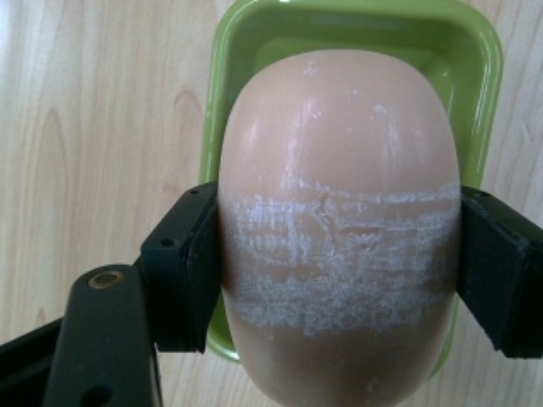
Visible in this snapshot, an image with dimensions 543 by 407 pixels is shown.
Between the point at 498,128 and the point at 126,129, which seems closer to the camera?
the point at 498,128

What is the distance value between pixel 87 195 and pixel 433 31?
15.8 cm

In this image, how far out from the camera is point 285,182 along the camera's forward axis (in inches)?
2.59

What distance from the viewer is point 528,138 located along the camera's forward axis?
136 mm

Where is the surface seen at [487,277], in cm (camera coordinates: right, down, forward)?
(4.3, 1.5, 7.0)

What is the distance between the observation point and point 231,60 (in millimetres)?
122

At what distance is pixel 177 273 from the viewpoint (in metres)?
0.066

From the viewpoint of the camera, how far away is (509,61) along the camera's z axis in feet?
0.441

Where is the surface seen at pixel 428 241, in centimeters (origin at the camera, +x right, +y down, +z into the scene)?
(3.0, 0.7, 6.8)

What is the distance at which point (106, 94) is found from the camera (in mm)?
168

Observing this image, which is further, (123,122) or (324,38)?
(123,122)

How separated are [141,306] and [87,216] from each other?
132 mm

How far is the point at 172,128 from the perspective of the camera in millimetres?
164

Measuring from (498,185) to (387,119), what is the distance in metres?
0.102

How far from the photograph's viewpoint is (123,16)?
162mm

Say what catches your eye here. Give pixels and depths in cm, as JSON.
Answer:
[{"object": "green soap dish", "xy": [214, 126], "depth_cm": 12.4}]

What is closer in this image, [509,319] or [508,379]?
[509,319]

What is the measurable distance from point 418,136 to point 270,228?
0.106ft
